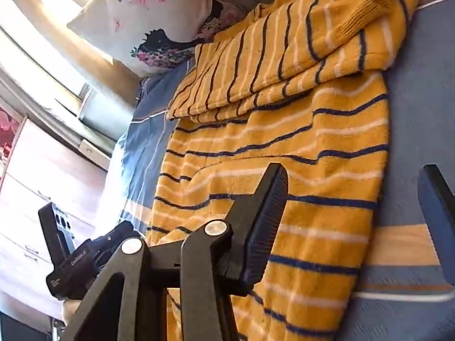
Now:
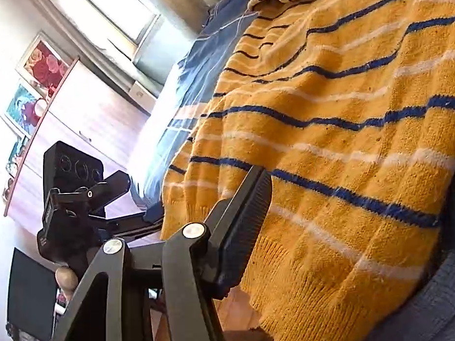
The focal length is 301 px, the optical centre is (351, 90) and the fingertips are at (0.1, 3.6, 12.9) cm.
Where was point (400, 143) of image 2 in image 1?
[274, 333]
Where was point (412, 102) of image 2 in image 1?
[277, 310]
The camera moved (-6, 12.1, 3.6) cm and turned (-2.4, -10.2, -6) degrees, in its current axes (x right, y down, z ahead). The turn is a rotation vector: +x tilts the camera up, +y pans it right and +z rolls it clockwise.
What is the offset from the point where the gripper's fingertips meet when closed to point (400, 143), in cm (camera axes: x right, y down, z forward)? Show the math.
Same point in image 1: (274, 333)
Lens distortion: too large to triangulate
Estimated depth ≈ 12.1 cm
Right of the camera = (x − centre x) × depth ÷ focal length = (400 − 351) × 12.1 ÷ 301 = 2.0 cm
Down from the camera = (y − centre y) × depth ÷ focal length = (143 − 90) × 12.1 ÷ 301 = 2.1 cm
From the fingertips = (right, down, depth) − fingertips = (2.0, 2.1, 12.1) − (0.1, 3.6, 12.9) = (1.9, -1.5, -0.8) cm
Between the fingers? maybe
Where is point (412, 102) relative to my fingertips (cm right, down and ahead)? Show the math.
Same point in image 1: (277, 310)
Lens distortion: too large to triangulate
Estimated depth ≈ 12.7 cm
Right of the camera = (x − centre x) × depth ÷ focal length = (412 − 351) × 12.7 ÷ 301 = 2.6 cm
Down from the camera = (y − centre y) × depth ÷ focal length = (102 − 90) × 12.7 ÷ 301 = 0.5 cm
From the fingertips = (right, down, depth) − fingertips = (2.6, 0.5, 12.7) − (0.1, 3.6, 12.9) = (2.5, -3.1, -0.2) cm
Between the fingers? no
